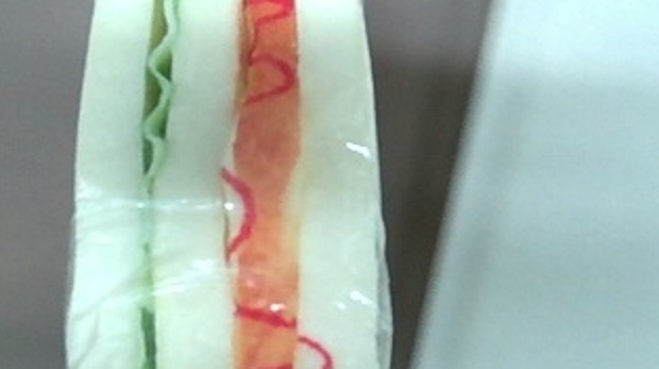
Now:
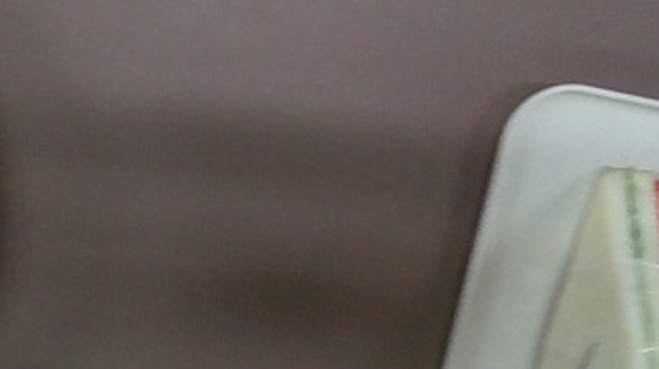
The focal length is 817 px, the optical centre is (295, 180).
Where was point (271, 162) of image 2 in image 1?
out of view
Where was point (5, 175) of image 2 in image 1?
out of view
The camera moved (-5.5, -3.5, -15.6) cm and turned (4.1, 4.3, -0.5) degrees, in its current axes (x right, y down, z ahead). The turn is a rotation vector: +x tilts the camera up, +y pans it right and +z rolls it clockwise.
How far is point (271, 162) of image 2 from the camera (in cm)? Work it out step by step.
Same point in image 1: out of view, so can't triangulate
Depth by eye ~ 42.0 cm
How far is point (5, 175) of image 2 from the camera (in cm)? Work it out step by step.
Same point in image 1: out of view, so can't triangulate
Depth by eye ~ 41.7 cm
